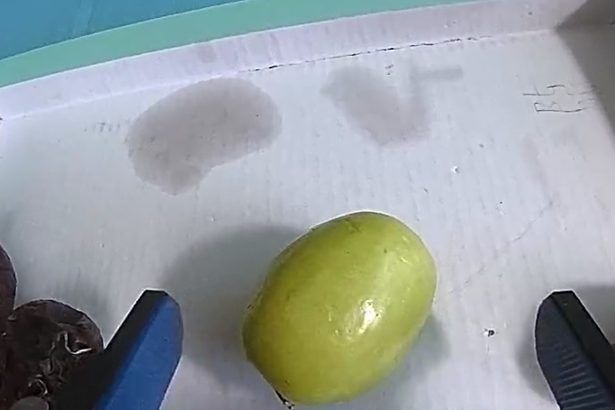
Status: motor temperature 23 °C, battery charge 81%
### Estimate how far from the lens the green fruit located at (342, 311) is. I need it in mm.
113 mm

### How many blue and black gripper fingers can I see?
There are two gripper fingers.

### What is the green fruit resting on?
A white, stained cardboard surface

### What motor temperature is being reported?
23 °C

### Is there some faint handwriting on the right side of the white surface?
Yes, there is

